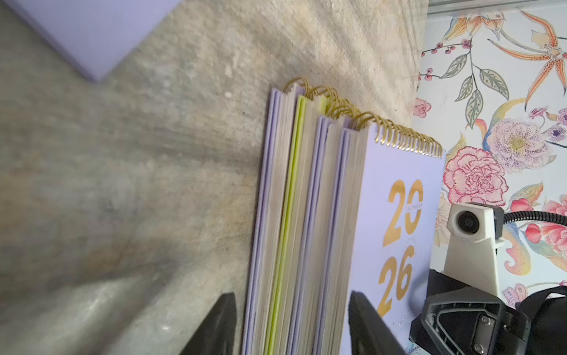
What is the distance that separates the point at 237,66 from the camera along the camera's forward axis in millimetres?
111

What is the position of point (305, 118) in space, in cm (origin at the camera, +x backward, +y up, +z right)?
(-12.6, 2.7, 1.1)

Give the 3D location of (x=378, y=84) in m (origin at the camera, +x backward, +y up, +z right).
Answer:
(-0.312, 0.108, 0.119)

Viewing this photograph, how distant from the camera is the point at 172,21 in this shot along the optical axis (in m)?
0.085

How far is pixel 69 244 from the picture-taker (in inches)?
2.84

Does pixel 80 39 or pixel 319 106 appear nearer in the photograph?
pixel 80 39

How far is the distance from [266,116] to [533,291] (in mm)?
748

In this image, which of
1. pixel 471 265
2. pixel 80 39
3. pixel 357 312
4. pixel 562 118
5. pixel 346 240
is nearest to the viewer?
pixel 80 39

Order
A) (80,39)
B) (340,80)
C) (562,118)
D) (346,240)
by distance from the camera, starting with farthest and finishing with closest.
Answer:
(562,118) > (340,80) > (346,240) > (80,39)

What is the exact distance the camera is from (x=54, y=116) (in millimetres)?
65

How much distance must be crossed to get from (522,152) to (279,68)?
70.3 cm

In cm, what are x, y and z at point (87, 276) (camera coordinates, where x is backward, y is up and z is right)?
(-7.7, -2.6, -5.5)

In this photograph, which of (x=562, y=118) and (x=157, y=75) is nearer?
(x=157, y=75)

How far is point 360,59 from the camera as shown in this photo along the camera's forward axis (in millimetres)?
244

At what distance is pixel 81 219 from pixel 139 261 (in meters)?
0.023

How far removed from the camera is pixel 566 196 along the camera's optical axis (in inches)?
20.86

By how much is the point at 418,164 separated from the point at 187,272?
0.477 feet

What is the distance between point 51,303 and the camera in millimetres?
71

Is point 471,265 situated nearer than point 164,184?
No

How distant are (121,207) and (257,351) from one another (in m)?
0.104

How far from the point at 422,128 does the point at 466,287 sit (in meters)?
0.536

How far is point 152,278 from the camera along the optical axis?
94 millimetres

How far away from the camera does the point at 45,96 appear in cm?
6.3
